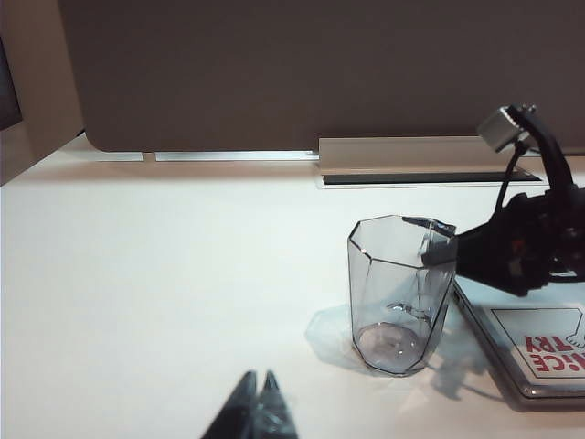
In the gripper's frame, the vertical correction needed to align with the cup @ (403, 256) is 107 millimetres down.
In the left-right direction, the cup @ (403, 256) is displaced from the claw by 90 millimetres to the right.
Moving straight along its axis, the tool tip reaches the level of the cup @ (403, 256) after 212 millimetres.
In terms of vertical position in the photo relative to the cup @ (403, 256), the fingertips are further down.
